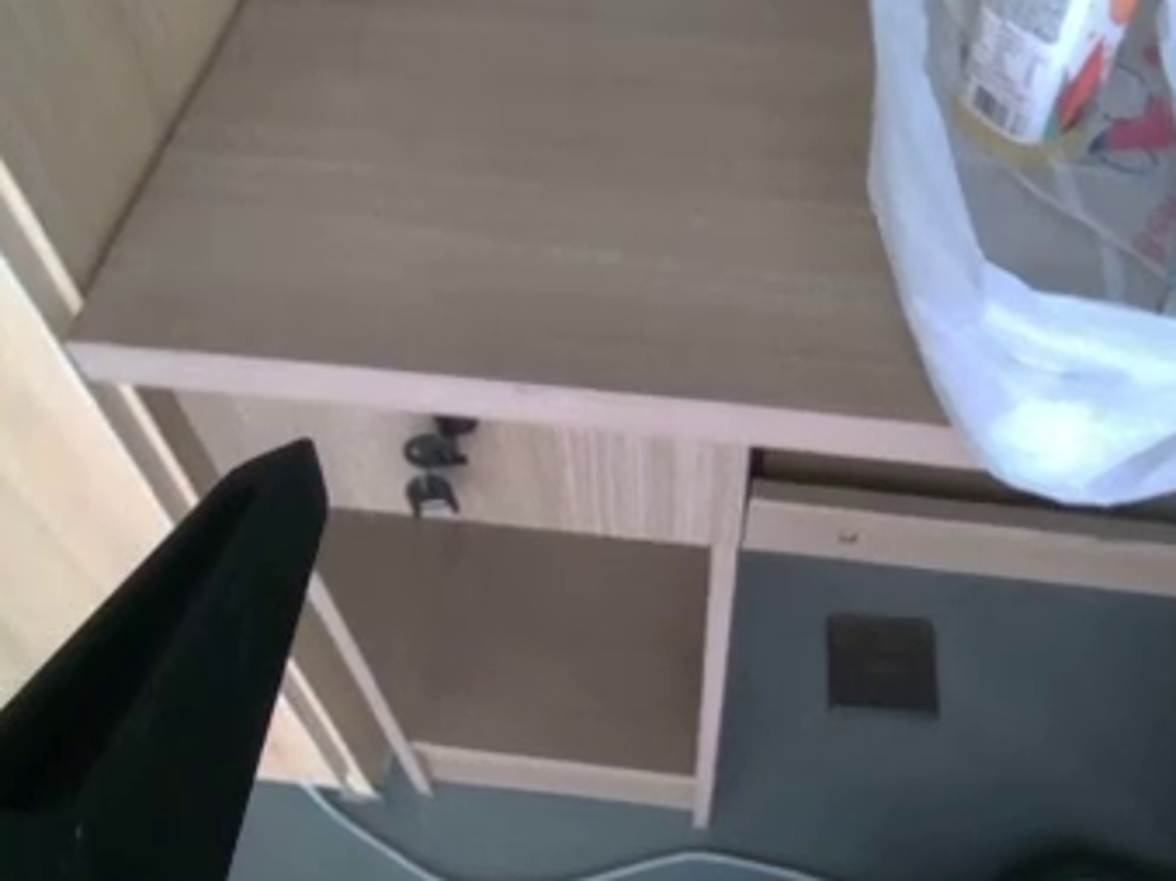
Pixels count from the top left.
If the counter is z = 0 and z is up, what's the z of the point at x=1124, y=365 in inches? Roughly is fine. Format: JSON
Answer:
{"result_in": 3}
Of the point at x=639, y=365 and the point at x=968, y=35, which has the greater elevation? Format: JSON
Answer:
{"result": "point at x=968, y=35"}
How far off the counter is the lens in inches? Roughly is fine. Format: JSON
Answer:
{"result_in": 16}
